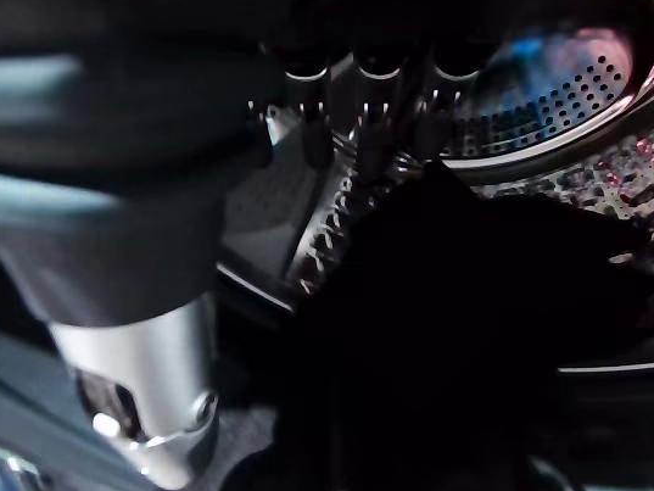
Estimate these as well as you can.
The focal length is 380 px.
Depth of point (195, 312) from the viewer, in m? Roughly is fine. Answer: Roughly 0.07 m
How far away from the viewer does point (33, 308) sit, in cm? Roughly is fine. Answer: Roughly 6 cm
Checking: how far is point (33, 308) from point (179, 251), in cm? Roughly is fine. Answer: Roughly 3 cm
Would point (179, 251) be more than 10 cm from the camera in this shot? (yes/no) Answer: No
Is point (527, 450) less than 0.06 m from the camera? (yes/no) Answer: No
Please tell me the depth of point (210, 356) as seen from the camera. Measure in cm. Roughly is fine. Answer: Roughly 8 cm
